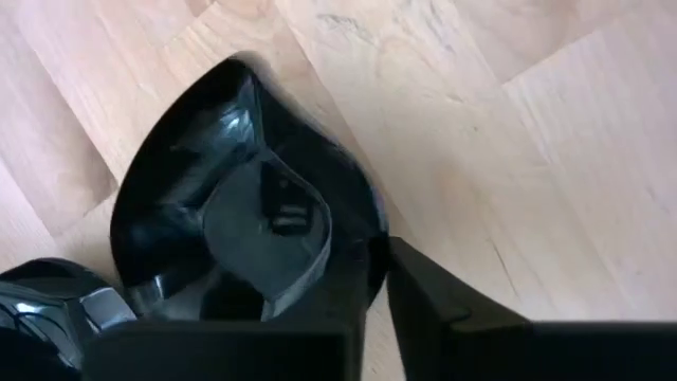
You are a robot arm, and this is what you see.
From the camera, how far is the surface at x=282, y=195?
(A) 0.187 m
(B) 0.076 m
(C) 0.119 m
(C)
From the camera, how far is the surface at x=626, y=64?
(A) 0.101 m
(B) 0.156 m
(A)
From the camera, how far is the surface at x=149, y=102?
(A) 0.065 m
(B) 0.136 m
(B)
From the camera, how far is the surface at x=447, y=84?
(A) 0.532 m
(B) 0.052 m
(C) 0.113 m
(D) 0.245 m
(C)
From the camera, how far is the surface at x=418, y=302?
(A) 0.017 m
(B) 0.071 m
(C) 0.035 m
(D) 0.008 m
(B)
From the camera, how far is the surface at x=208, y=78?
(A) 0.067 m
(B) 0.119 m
(B)
